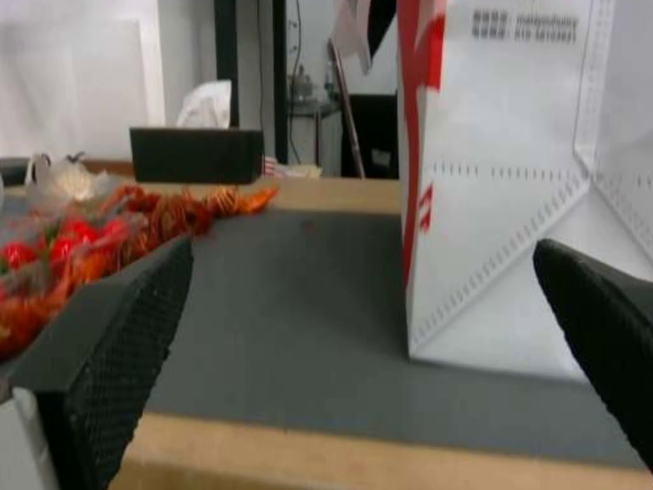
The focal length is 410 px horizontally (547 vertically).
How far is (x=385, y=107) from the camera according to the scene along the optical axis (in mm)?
2811

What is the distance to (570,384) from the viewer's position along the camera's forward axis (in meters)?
0.248

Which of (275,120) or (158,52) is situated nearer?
(158,52)

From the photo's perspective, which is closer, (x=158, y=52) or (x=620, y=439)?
(x=620, y=439)

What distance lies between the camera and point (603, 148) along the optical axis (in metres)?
0.223

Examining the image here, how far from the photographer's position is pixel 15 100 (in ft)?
2.970

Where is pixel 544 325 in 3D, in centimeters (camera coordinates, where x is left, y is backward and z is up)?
(-13.1, -24.6, -3.7)

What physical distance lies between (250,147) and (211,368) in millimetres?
556

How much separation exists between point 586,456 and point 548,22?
0.550 ft

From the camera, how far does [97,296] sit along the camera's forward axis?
0.086 m

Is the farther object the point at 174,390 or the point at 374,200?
the point at 374,200

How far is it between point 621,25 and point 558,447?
0.167 m

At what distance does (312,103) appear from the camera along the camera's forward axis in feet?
6.503

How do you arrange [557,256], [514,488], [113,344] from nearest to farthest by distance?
1. [113,344]
2. [557,256]
3. [514,488]

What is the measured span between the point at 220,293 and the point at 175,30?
2.244 feet

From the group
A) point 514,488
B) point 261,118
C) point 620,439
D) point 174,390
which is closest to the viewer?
point 514,488

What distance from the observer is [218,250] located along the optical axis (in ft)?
1.474

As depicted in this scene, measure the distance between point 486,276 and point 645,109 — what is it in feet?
0.351

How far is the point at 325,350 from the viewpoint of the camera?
28.1 cm

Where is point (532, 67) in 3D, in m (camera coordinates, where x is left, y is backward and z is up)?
(-0.113, -0.220, 0.073)

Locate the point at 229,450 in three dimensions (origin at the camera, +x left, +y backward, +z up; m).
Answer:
(0.049, -0.202, -0.076)

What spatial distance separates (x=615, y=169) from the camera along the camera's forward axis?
22.4cm

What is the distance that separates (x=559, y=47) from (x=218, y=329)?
258mm
